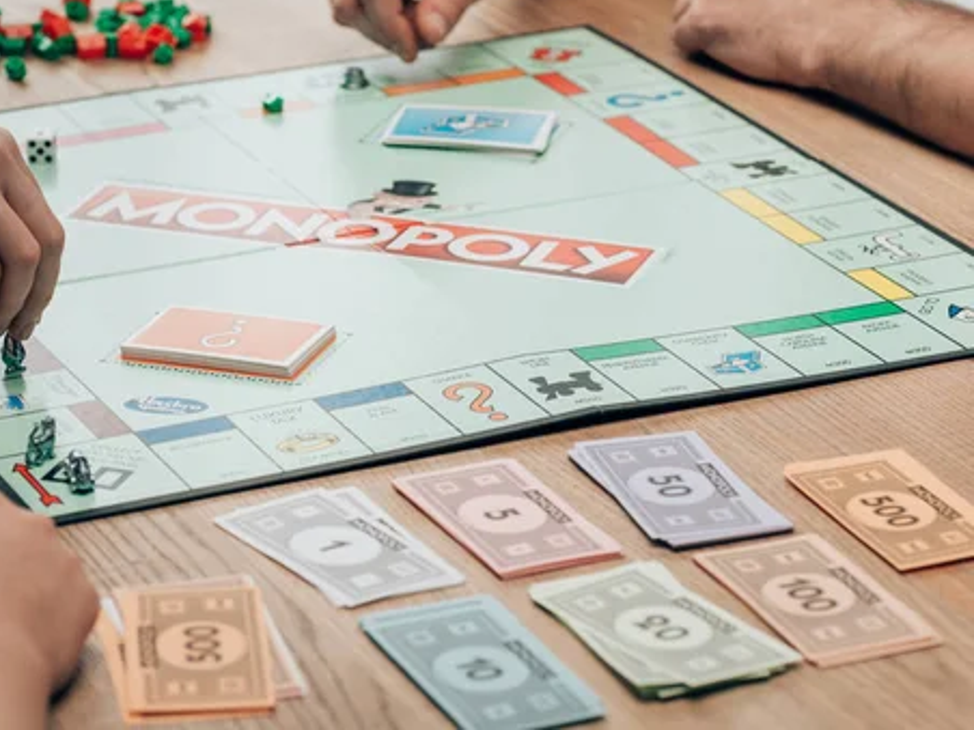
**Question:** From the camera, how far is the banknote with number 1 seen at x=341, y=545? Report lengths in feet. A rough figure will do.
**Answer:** 4

